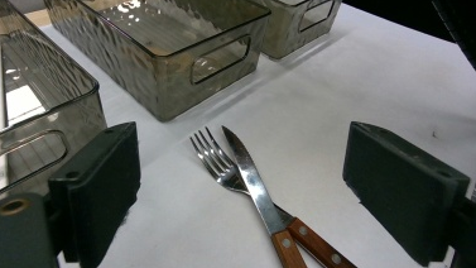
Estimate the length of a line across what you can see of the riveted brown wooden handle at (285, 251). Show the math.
True span: about 1.4 cm
Opposite edges: (278, 255), (296, 247)
Span in the image = sqrt((296 - 278)^2 + (255 - 247)^2) = 20 px
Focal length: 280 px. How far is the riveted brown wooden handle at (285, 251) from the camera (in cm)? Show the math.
Depth = focal length * true span / span in the image = 280 * 1.4 / 20 = 19.6 cm
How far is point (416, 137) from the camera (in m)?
0.289
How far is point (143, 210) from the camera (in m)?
0.207
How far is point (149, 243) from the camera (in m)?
0.190
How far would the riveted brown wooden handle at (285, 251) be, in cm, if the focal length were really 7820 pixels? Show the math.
Depth = focal length * true span / span in the image = 7820 * 1.4 / 20 = 547.4 cm
